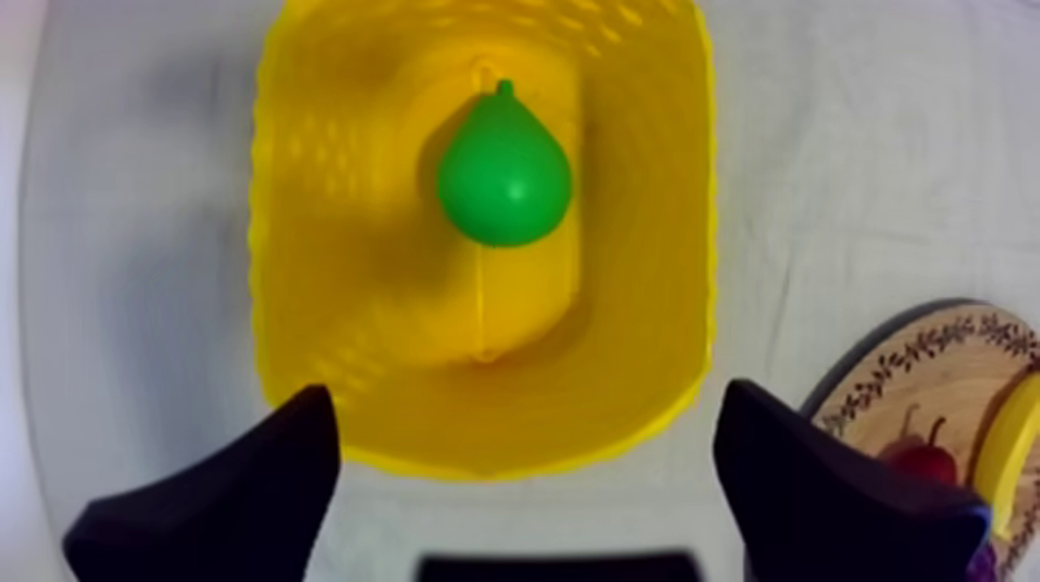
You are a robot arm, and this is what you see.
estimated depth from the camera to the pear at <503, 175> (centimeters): 27
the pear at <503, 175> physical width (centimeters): 6
